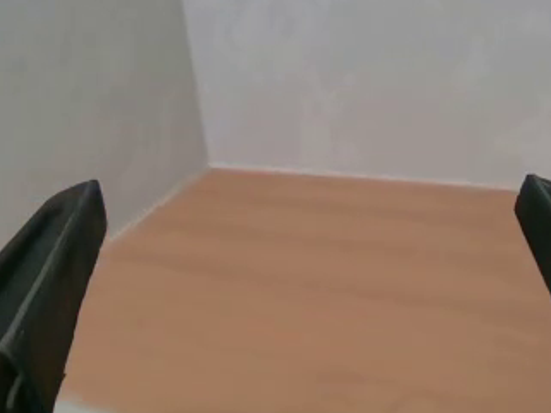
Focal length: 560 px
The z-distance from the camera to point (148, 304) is 68 centimeters.
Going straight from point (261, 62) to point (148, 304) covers 46 centimeters.
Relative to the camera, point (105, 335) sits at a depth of 64 centimeters.
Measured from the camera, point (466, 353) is 55 centimeters away.
